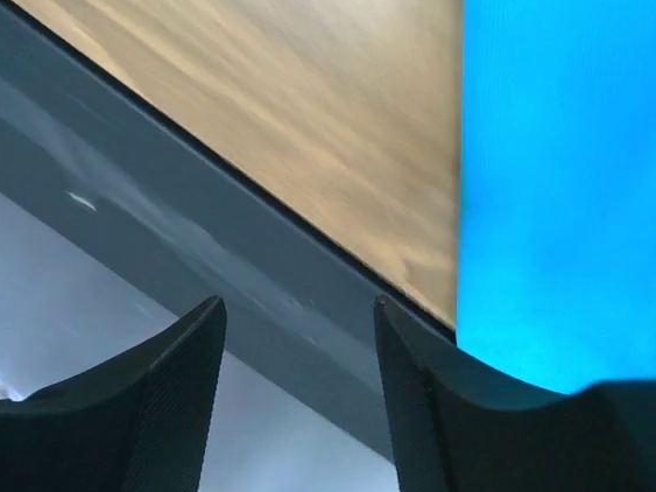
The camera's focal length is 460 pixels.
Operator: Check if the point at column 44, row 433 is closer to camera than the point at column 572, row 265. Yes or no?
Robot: Yes
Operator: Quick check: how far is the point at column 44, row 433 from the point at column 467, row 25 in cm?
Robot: 13.8
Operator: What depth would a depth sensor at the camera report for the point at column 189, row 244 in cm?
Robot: 24.2
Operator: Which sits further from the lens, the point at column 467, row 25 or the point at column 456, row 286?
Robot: point at column 456, row 286
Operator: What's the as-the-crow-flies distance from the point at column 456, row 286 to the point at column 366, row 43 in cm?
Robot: 10.6
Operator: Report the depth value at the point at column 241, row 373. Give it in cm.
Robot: 30.7
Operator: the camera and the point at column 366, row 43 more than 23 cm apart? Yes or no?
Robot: No
